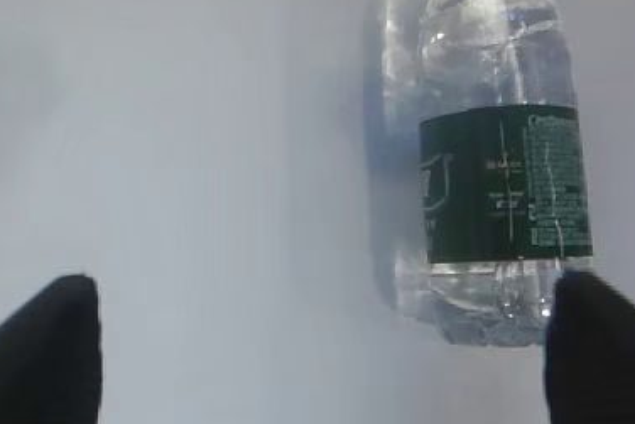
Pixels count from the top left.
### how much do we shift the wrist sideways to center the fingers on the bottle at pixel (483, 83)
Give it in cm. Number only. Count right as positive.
5.9

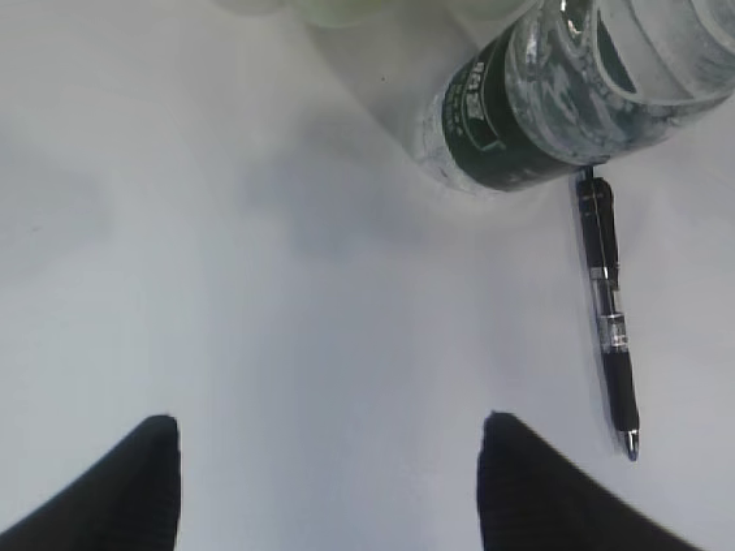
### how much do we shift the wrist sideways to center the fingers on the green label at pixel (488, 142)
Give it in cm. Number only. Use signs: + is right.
6.1

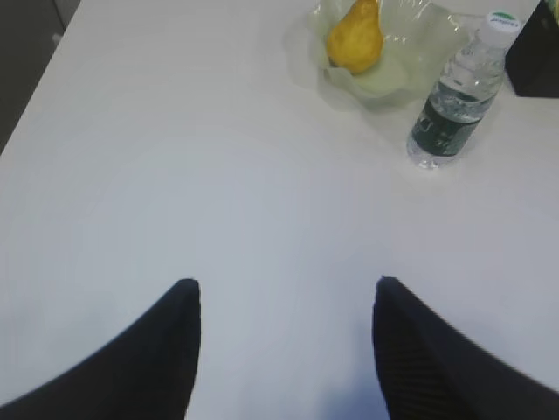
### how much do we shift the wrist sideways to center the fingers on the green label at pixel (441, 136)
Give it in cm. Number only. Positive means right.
16.6

